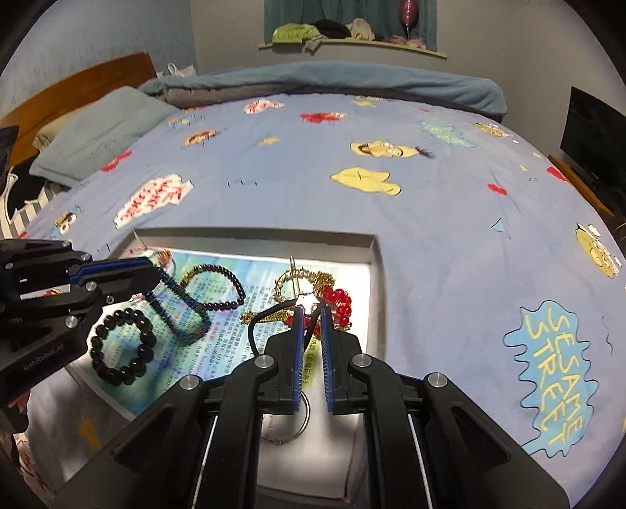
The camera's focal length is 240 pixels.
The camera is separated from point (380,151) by 398 mm.
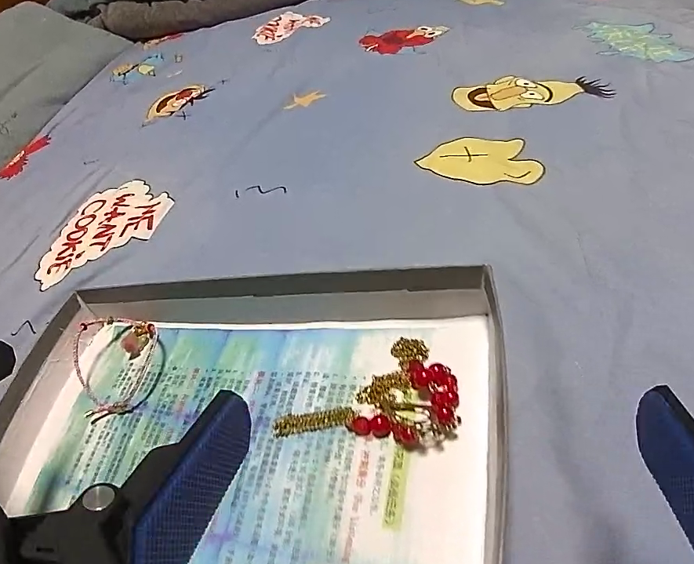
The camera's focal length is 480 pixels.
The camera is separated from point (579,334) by 216 mm.
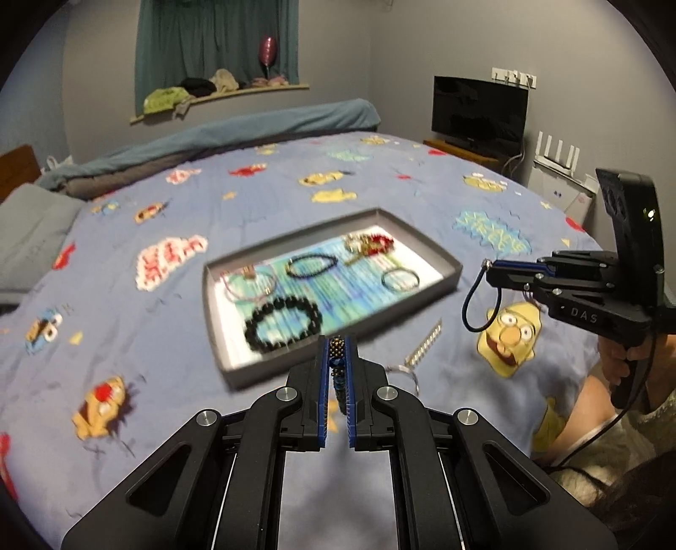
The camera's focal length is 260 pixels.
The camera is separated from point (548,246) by 411 mm.
